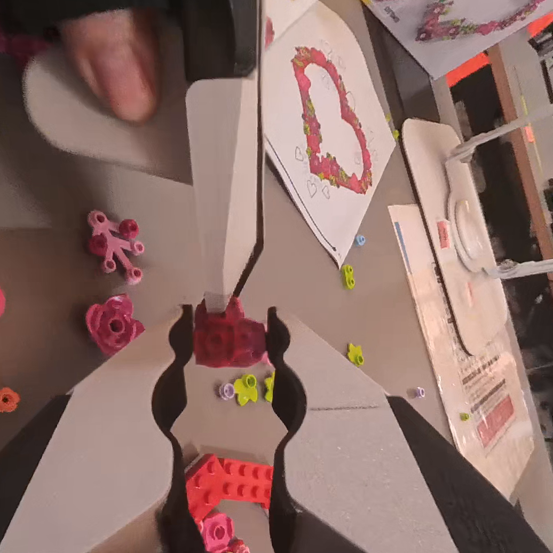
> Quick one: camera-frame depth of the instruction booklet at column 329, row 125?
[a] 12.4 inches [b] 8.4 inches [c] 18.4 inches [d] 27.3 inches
[a]
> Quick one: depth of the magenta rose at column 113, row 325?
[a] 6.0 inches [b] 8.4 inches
[a]
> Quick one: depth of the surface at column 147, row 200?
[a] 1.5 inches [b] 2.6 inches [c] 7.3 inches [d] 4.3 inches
[c]
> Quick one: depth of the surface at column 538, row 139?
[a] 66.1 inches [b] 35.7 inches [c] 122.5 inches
[a]
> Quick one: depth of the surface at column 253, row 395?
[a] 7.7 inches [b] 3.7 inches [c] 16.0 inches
[a]
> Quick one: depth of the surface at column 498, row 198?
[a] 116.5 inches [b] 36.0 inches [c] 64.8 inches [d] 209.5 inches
[c]
